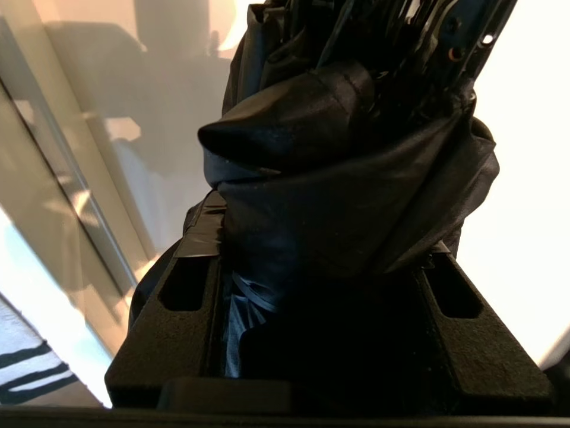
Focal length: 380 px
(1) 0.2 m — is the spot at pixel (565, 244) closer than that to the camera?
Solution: no
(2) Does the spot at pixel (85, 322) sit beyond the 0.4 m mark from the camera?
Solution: no
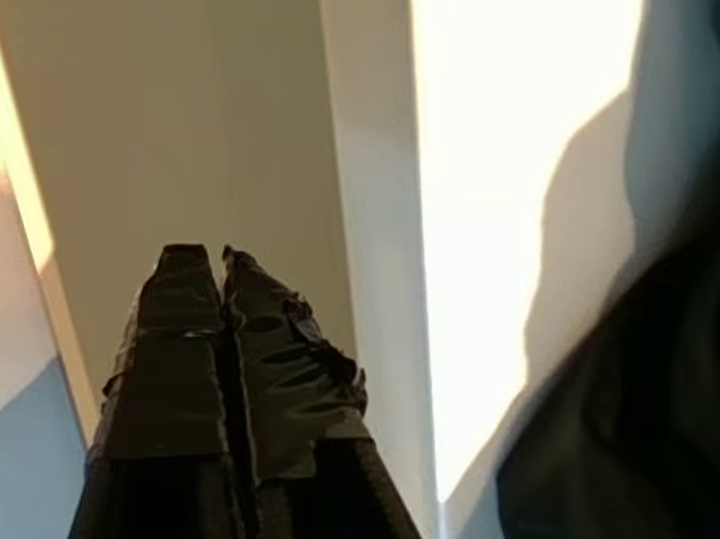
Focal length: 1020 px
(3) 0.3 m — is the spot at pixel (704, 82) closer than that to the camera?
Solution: yes
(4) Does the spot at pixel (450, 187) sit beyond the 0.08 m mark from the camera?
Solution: yes
